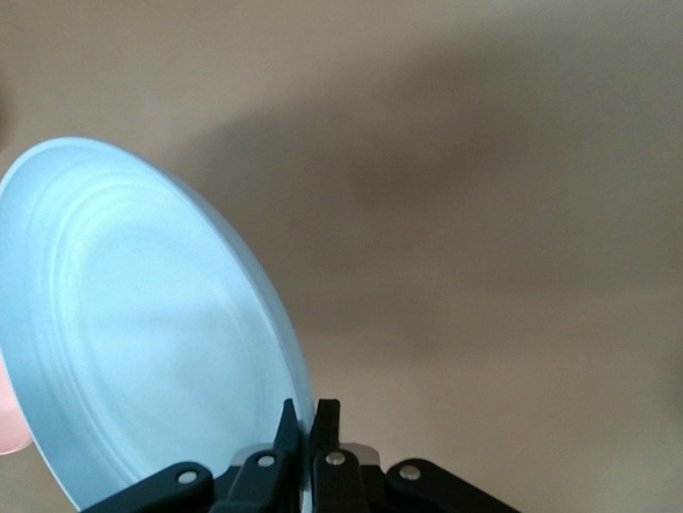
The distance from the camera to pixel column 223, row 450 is 204 mm.
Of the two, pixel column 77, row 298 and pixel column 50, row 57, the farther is pixel column 50, row 57.
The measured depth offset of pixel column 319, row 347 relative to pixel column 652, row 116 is 178 mm.
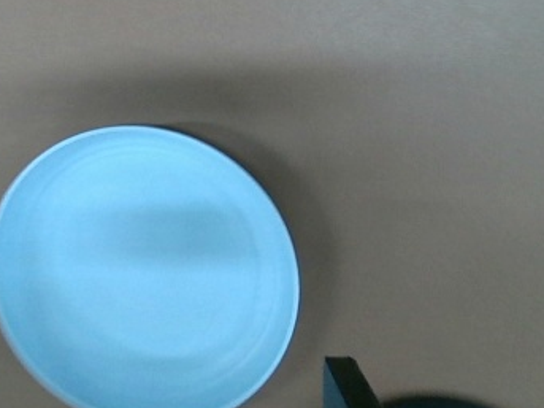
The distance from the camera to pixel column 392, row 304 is 401 mm.
